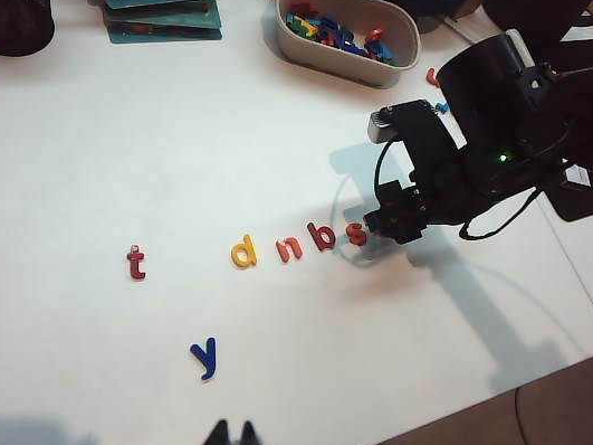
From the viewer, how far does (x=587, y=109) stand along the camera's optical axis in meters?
0.319

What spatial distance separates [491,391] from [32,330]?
1.429 feet

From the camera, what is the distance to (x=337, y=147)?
600 mm

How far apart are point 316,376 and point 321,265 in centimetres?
11.3

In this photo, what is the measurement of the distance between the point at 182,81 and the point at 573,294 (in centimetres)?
52.0

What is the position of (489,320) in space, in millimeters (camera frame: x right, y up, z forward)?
(210, -107, 557)

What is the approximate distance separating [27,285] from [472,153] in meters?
0.383

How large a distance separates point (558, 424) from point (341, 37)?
123.2 cm

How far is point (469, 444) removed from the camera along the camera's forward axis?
1253mm

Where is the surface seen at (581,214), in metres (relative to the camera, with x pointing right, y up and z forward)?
(0.373, 0.011, 0.679)

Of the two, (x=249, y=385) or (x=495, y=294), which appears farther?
(x=495, y=294)

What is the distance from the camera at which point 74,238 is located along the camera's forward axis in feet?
1.483

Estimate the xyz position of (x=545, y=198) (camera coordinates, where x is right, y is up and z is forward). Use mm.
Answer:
(323, 31, 672)

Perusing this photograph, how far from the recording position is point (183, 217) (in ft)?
1.626

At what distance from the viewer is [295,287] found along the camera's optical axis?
1.641ft

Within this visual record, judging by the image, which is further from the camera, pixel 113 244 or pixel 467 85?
pixel 113 244

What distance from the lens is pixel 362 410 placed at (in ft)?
1.524

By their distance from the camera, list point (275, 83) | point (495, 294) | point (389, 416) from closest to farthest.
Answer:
1. point (389, 416)
2. point (495, 294)
3. point (275, 83)

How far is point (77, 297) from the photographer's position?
1.408ft

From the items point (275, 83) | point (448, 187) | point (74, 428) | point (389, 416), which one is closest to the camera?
point (74, 428)

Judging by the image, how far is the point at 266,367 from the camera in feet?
1.490

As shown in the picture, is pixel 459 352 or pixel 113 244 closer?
pixel 113 244

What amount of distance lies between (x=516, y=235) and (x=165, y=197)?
0.419 m
